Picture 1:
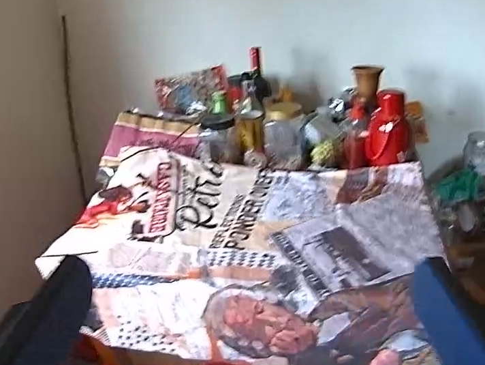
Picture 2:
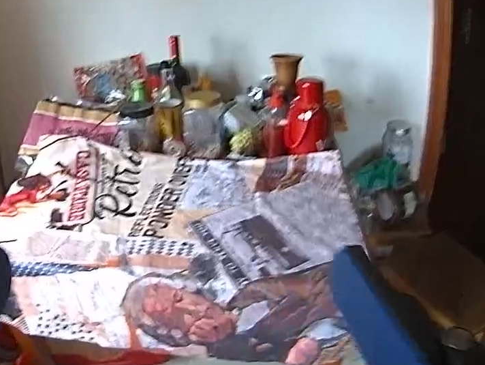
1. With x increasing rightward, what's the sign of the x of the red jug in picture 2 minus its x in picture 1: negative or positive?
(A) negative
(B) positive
(A) negative
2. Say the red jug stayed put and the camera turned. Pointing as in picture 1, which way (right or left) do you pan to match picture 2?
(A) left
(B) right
(B) right
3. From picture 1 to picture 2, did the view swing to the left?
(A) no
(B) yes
(A) no
